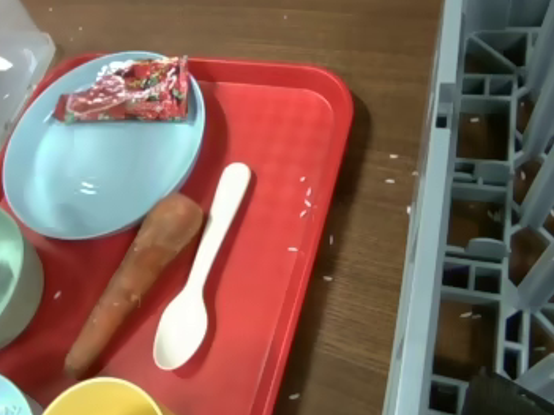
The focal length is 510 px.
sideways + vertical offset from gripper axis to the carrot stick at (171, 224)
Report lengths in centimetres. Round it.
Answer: 4 cm left, then 9 cm down
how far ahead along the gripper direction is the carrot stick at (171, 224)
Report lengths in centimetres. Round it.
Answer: 24 cm
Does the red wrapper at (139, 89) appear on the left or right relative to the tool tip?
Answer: left
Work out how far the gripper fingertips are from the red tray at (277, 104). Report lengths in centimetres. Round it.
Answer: 34 cm
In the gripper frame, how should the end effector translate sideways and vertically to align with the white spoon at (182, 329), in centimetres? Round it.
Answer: 3 cm left, then 14 cm down
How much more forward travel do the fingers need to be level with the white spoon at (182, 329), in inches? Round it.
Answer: 8 in
